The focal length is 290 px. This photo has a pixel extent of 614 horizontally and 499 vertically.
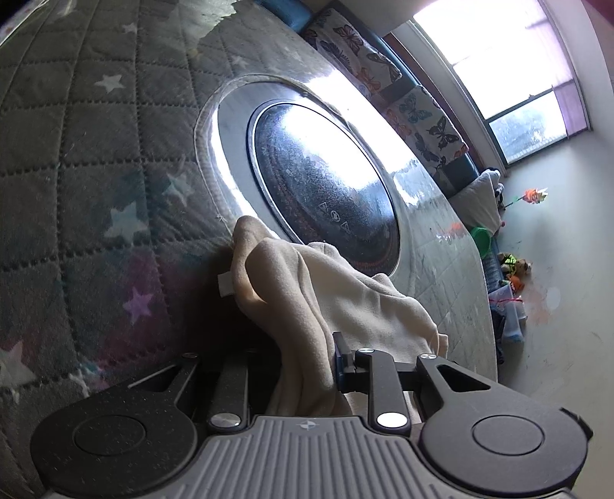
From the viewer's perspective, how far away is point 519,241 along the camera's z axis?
7.073 ft

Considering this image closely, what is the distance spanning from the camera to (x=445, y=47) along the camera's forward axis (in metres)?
1.736

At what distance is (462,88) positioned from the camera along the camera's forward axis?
6.470ft

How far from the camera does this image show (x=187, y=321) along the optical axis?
0.444ft

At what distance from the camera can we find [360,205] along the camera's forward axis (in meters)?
0.311

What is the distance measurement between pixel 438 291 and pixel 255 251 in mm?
348

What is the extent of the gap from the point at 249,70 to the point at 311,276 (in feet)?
0.809

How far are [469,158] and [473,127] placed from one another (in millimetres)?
754

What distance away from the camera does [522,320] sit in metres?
1.685

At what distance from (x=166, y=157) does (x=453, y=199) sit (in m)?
2.243

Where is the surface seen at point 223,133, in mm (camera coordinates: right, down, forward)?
(-67, -108, 198)

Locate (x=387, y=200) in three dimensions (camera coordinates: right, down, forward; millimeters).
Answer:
(107, -96, 372)

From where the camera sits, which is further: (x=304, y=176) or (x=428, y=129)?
(x=428, y=129)

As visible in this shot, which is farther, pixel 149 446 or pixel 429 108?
pixel 429 108

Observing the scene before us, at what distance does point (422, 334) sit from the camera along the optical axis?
205 millimetres

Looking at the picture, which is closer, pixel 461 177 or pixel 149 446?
pixel 149 446

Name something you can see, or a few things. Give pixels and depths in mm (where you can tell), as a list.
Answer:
- quilted star-pattern table cover [96, 173]: 117 mm
- round black cooktop [322, 184]: 271 mm
- cream garment [326, 303]
- white tag [225, 283]

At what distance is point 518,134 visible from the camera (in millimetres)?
2216
